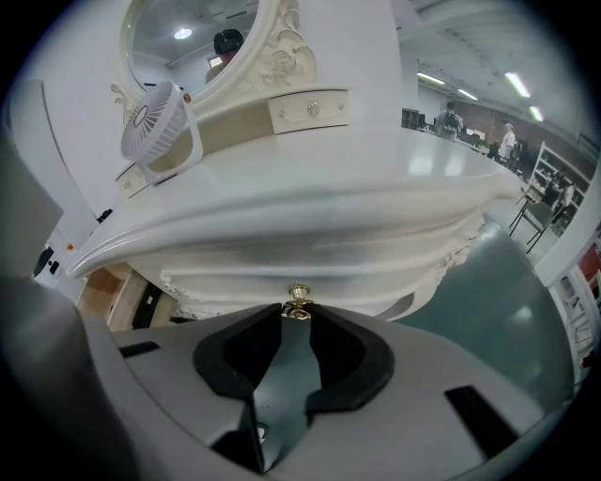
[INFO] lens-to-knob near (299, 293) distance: 11.7 cm
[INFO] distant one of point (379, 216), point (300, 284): Point (300, 284)
